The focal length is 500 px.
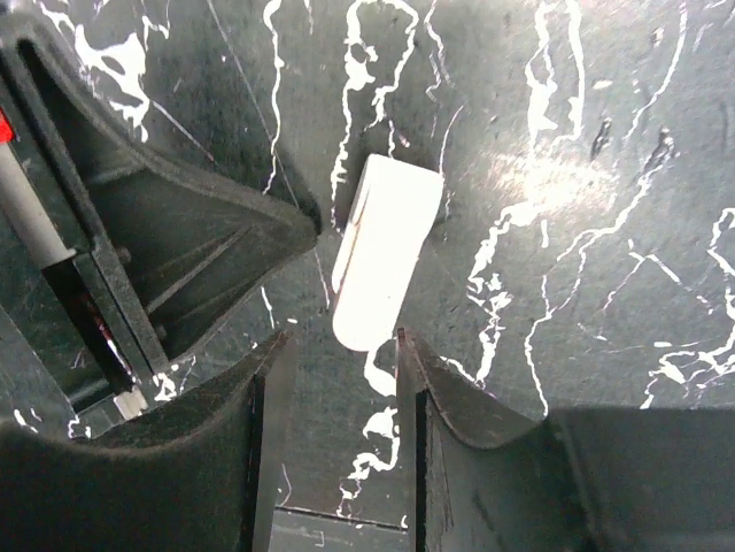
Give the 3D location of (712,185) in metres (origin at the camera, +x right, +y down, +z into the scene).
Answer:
(0.125, -0.033, 0.179)

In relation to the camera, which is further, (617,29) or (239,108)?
(239,108)

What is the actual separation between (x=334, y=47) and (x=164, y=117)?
0.073 m

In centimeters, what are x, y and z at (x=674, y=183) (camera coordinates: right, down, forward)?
(11.2, -3.4, 18.1)

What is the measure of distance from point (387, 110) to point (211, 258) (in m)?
0.082

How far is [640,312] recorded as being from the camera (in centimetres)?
20.6

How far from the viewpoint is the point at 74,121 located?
0.378 ft

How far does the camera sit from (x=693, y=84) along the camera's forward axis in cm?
16.5

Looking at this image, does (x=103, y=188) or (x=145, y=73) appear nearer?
(x=103, y=188)

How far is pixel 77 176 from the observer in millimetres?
115

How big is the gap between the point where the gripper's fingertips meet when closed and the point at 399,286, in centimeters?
3.7

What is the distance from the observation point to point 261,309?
0.232 m

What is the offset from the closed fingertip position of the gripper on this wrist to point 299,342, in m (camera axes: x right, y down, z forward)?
(-0.025, 0.012, 0.088)

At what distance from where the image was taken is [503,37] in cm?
16.7

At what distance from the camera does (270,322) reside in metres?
0.234

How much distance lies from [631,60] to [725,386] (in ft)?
0.488

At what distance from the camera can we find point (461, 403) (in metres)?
0.087

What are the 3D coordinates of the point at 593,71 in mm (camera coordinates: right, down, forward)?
(76, -69, 168)

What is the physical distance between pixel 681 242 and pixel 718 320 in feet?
0.135

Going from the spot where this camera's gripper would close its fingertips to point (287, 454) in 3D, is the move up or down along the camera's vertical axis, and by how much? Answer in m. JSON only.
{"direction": "down", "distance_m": 0.080}

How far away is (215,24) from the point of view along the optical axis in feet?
0.581

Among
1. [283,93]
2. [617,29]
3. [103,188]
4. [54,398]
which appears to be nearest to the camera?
[103,188]

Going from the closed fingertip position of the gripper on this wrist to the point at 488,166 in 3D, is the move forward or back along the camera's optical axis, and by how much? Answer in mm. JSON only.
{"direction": "forward", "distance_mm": 38}

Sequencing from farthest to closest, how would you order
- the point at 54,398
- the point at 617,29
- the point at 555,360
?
the point at 54,398
the point at 555,360
the point at 617,29

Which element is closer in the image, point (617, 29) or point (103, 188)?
point (103, 188)

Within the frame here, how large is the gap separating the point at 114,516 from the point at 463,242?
16.9 cm

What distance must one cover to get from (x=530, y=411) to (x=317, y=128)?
0.162 metres
